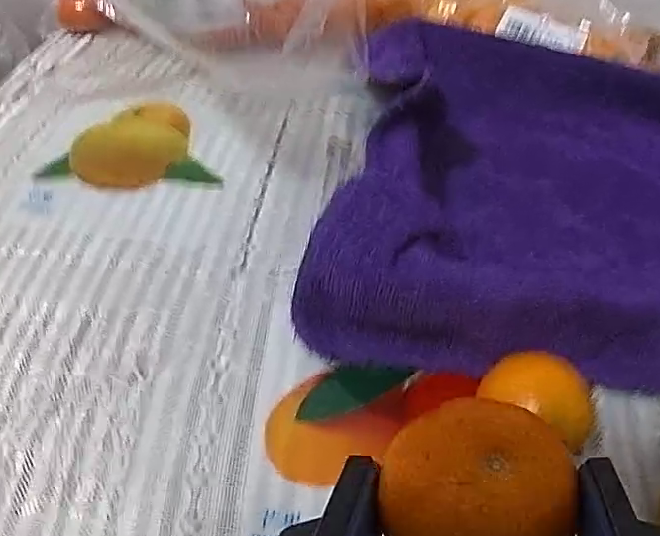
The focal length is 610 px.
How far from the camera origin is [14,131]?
277 mm

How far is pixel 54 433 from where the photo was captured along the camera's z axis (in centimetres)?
16.6

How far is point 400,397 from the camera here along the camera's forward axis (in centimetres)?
18.3

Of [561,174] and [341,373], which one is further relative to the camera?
[561,174]

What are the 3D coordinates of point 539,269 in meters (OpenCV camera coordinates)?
(0.081, 0.000, 0.227)

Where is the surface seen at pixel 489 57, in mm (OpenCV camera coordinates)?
(83, -118, 317)

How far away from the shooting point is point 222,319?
8.01 inches

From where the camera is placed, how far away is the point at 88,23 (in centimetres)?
35.4

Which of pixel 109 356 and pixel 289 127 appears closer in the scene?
pixel 109 356

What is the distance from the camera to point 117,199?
0.800 ft

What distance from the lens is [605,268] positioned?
22.9 centimetres

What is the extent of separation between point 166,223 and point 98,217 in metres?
0.03

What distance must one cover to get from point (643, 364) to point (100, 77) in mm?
304

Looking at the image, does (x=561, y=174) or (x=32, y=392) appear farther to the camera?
(x=561, y=174)

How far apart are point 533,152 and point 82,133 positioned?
221 millimetres

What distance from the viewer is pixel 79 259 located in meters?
0.22

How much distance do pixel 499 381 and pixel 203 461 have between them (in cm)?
8.7

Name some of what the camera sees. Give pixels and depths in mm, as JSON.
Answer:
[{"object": "purple towel", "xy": [635, 236], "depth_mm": 246}]
